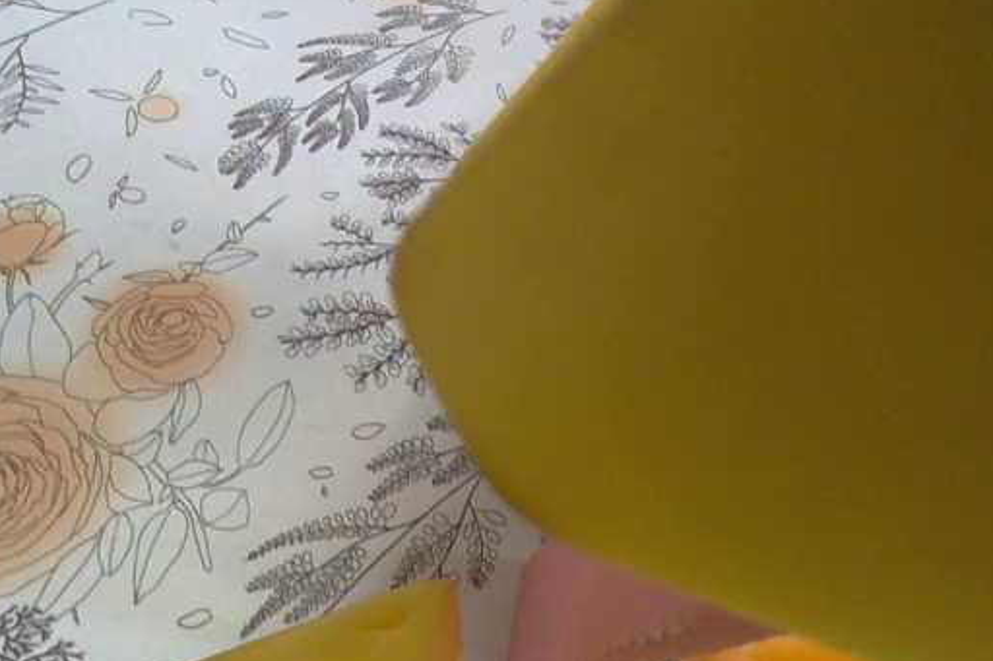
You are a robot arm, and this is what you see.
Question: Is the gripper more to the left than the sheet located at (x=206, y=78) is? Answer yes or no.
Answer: no

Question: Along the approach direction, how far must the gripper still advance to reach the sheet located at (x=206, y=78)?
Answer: 0.139 m

